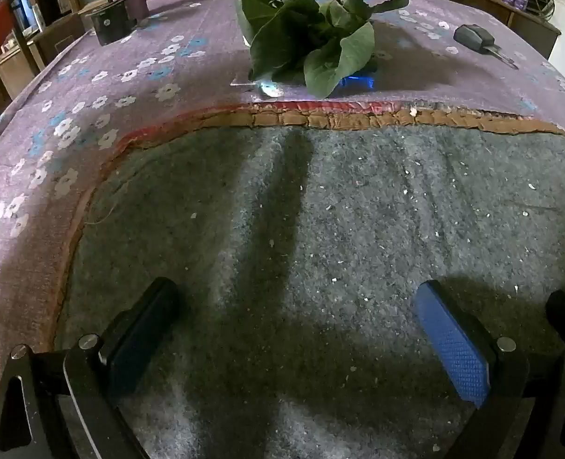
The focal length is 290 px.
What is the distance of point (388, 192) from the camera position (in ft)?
0.45

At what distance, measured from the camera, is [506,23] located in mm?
763

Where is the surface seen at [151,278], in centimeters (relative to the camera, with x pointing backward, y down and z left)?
(-11.8, 2.3, 5.8)

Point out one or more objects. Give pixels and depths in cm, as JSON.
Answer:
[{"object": "purple flowered tablecloth", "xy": [80, 101], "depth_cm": 22.0}, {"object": "grey felt mat", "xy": [323, 228], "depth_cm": 12.9}, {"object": "black car key", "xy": [478, 41], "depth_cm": 24.1}, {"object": "blue glow", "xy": [358, 81], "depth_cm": 19.7}, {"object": "small black cup", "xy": [109, 21], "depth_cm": 28.3}]

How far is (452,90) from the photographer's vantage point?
7.75 inches

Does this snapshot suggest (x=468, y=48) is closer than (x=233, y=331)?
No

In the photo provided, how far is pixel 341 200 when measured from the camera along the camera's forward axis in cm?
13.6

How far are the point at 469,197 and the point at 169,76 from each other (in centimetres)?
25.8

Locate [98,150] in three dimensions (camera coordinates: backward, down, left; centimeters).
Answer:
(-17.5, -5.5, 13.7)

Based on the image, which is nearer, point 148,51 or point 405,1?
point 405,1

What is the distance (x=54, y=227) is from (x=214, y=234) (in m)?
0.11

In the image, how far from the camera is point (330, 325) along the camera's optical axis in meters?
0.11

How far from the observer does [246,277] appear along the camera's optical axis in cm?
11.6

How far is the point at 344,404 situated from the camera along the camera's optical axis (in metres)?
0.09

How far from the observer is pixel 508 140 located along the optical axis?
15.3 cm

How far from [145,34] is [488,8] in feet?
4.72

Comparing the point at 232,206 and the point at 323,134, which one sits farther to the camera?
the point at 323,134

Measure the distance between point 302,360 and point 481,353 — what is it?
63mm
